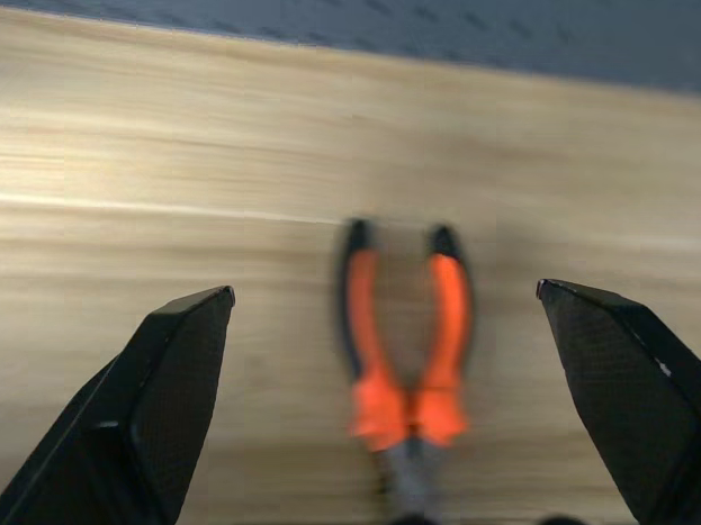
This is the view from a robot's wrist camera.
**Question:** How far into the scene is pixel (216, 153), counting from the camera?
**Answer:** Roughly 7.8 inches.

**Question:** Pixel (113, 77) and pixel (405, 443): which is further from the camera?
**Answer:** Pixel (113, 77).

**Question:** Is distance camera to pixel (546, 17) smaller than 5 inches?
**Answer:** No.

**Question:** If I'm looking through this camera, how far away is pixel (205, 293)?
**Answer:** Roughly 3.7 inches.

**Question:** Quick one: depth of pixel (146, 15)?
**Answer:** Roughly 8.0 inches.

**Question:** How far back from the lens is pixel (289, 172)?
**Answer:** Roughly 7.9 inches.

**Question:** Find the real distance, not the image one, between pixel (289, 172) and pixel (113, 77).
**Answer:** Roughly 3.7 inches.

